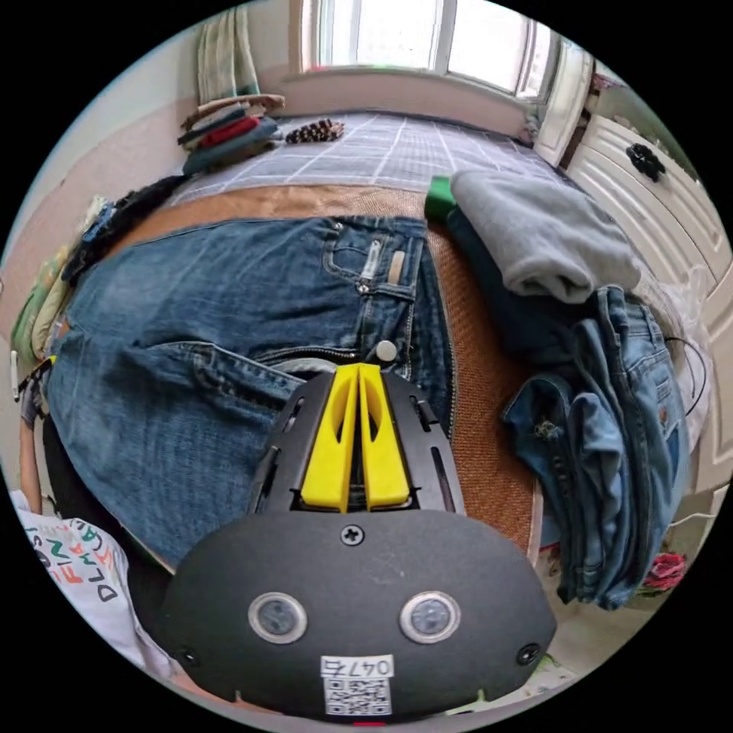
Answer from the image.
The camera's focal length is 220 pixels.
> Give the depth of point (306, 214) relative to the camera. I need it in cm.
45.8 centimetres.
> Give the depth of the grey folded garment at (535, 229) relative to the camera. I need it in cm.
21.9 centimetres.
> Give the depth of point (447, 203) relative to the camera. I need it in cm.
38.1 centimetres.
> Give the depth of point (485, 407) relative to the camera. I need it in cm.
29.5 centimetres.
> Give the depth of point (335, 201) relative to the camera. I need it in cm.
48.6 centimetres.
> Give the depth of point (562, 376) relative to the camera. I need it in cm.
23.9 centimetres.
